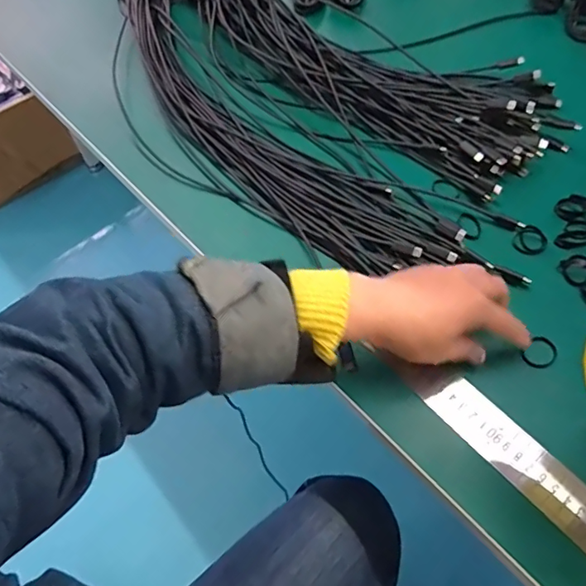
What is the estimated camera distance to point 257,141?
1.824 feet

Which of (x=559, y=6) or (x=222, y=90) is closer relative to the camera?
(x=222, y=90)

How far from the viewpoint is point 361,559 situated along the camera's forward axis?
481mm

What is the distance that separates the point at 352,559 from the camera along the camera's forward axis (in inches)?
18.56

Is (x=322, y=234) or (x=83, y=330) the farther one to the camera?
(x=322, y=234)

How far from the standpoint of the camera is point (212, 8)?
26.11 inches

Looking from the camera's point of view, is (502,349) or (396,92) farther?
(396,92)

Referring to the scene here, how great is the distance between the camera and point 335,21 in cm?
74.0

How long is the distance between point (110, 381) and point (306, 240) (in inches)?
9.80

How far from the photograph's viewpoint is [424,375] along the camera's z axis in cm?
42.7

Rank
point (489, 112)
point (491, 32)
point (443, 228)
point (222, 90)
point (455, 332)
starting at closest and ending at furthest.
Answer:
1. point (455, 332)
2. point (443, 228)
3. point (489, 112)
4. point (222, 90)
5. point (491, 32)

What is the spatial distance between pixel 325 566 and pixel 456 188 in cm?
38.7

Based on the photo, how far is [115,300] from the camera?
293 mm

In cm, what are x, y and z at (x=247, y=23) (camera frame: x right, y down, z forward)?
(-5.8, -34.7, 65.2)

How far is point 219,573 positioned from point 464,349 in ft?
1.054

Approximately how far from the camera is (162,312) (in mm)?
297

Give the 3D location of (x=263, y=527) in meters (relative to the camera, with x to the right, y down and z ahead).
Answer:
(-0.030, 0.239, 0.515)

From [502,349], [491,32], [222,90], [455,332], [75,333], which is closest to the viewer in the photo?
[75,333]

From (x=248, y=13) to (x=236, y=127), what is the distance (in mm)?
182

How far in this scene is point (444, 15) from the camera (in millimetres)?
798

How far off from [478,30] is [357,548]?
0.657m

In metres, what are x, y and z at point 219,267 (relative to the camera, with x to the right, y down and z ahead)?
(-0.047, -0.016, 0.326)

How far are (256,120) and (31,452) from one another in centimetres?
46.3
